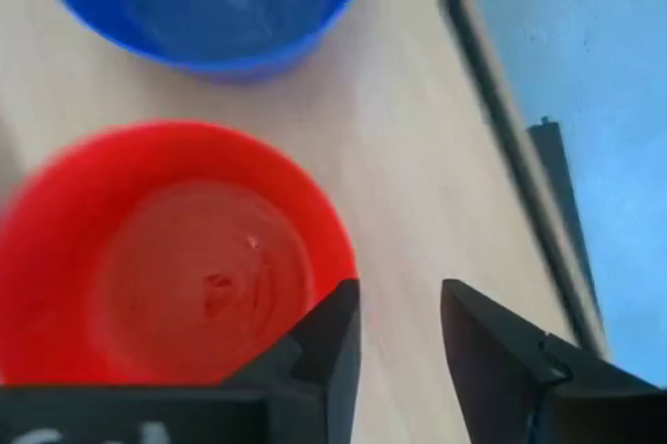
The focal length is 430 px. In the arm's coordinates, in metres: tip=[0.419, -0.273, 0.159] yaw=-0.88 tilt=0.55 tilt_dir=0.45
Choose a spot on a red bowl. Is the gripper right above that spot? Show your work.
Red bowl: pixel (150, 259)
Going straight down, the gripper lands at: (346, 308)
Gap right in the picture ≈ -0.101 m
Gap up in the picture ≈ 0.024 m
Picture right, in the arm's axes = (cos(yaw), sin(yaw)) = (cos(-0.88), sin(-0.88)) = (0.637, -0.771)
Picture up, in the arm's axes = (-sin(yaw), cos(yaw)) = (0.771, 0.637)
Move = gap right × picture right + gap up × picture up = -0.101 × (0.637, -0.771) + 0.024 × (0.771, 0.637) = (-0.046, 0.093) m
New position = tip + move = (0.419, -0.273) + (-0.046, 0.093) = (0.373, -0.180) m
Distance to move = √((-0.046)² + 0.093²) = 0.104 m
Lined up (within 0.02 m)? 0.104 ≥ 0.02, so no
